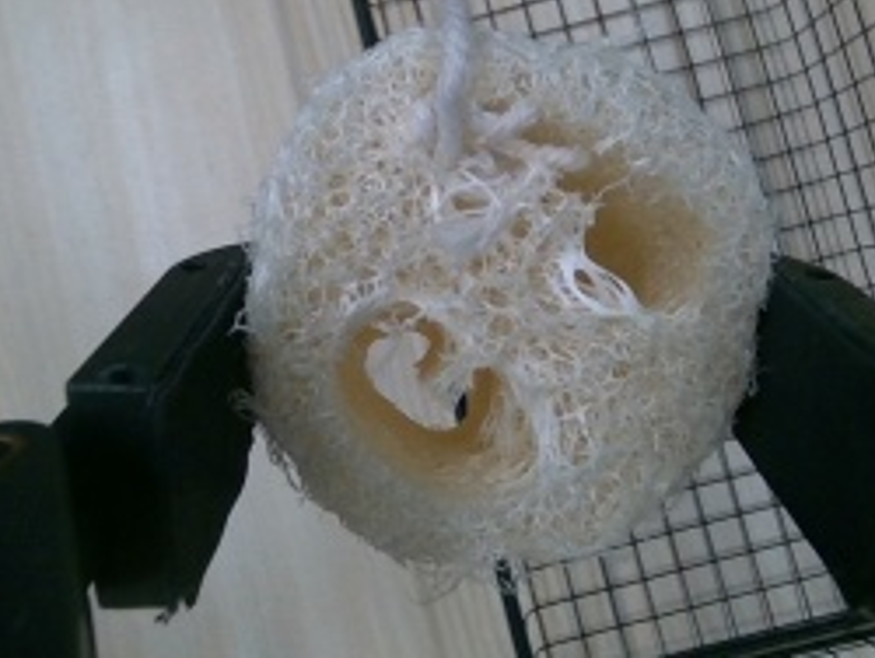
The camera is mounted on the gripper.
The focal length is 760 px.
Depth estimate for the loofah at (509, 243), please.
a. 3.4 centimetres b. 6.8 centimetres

b.

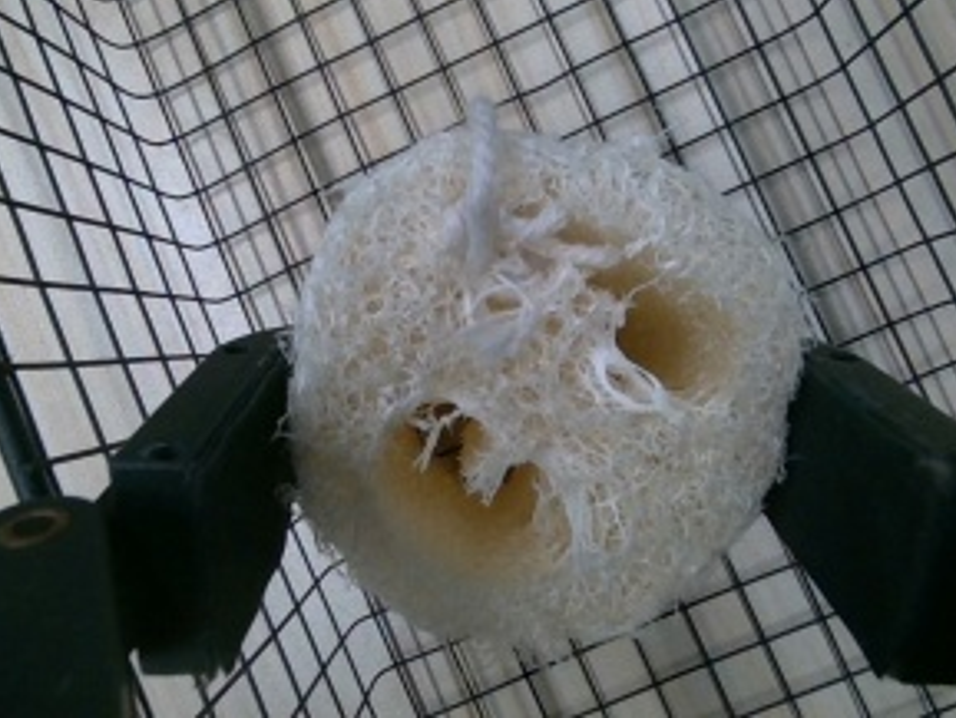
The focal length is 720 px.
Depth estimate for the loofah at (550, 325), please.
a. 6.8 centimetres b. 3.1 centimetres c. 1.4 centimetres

a.

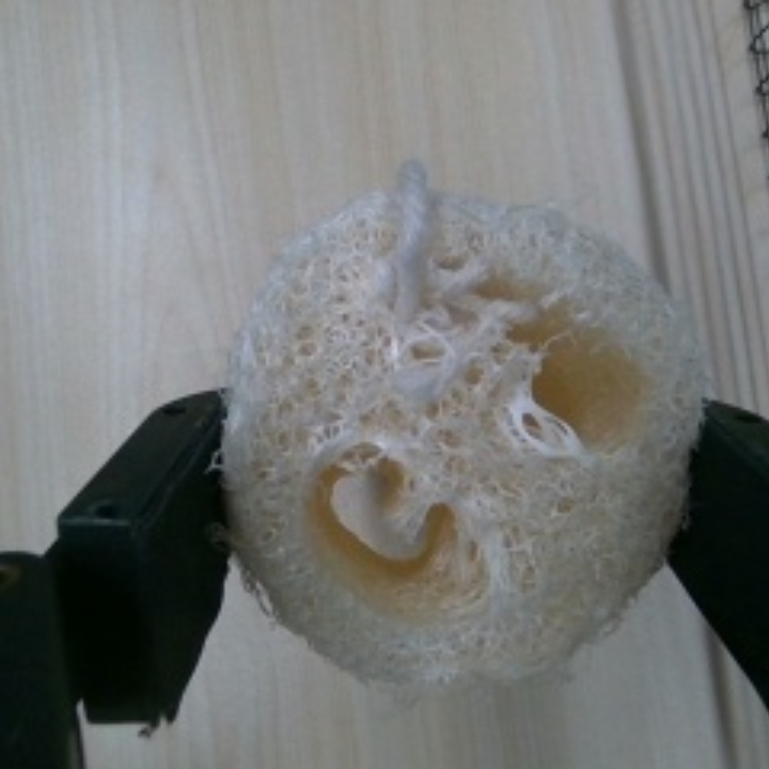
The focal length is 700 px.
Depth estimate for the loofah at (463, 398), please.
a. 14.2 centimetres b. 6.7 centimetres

b.

